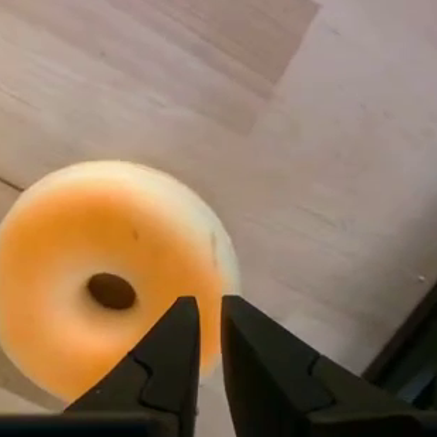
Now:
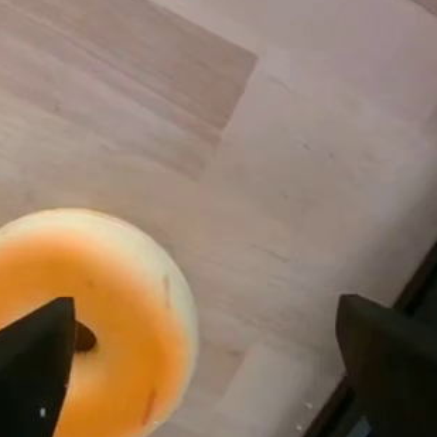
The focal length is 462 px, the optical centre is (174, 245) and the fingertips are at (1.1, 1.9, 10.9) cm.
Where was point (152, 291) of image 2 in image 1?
[199, 248]
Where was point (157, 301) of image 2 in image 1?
[204, 259]
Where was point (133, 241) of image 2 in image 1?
[179, 196]
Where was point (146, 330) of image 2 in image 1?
[192, 288]
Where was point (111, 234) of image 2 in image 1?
[156, 187]
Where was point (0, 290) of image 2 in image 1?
[44, 242]
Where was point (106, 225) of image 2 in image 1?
[152, 178]
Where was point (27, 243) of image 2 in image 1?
[71, 193]
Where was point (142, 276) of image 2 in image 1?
[189, 232]
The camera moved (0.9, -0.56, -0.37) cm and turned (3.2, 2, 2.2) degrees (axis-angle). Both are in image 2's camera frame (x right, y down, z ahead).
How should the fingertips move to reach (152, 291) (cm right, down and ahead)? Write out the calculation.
In image 1: (199, 248)
Lens distortion: small
Without the rotation = (199, 248) rotated by (-3.2, -2, -2.2) degrees = (183, 273)
Disparity in x = 183 - 152 = 31 px
Pixels from centre = 183 - 174 = 9 px
Depth = (focal length * move right - pixels from centre * move ahead) / disparity = (462 * 0.9 - 9 * (-0.37)) / 31 = (415.8 - (-3.33)) / 31 = 419.13 / 31 = 13.5 cm
Right of the camera = (x - centre x) * depth / focal length = (152 - 174) * 13.5 / 462 = -0.6 cm
Down from the camera = (y - centre y) * depth / focal length = (291 - 245) * 13.5 / 462 = 1.3 cm
From the fingertips = (right, down, depth) - fingertips = (-0.6, 1.3, 13.5) - (1.1, 1.9, 10.9) = (-1.7, -0.6, 2.6) cm
Would the fingertips close on that exact spot? no
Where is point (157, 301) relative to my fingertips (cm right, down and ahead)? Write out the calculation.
In image 1: (204, 259)
Lens distortion: small
Without the rotation = (204, 259) rotated by (-3.2, -2, -2.2) degrees = (189, 284)
Disparity in x = 189 - 157 = 32 px
Pixels from centre = 189 - 174 = 15 px
Depth = (focal length * move right - pixels from centre * move ahead) / disparity = (462 * 0.9 - 15 * (-0.37)) / 32 = (415.8 - (-5.55)) / 32 = 421.35 / 32 = 13.2 cm
Right of the camera = (x - centre x) * depth / focal length = (157 - 174) * 13.2 / 462 = -0.5 cm
Down from the camera = (y - centre y) * depth / focal length = (301 - 245) * 13.2 / 462 = 1.6 cm
From the fingertips = (right, down, depth) - fingertips = (-0.5, 1.6, 13.2) - (1.1, 1.9, 10.9) = (-1.6, -0.3, 2.3) cm
Would the fingertips close on that exact spot? no
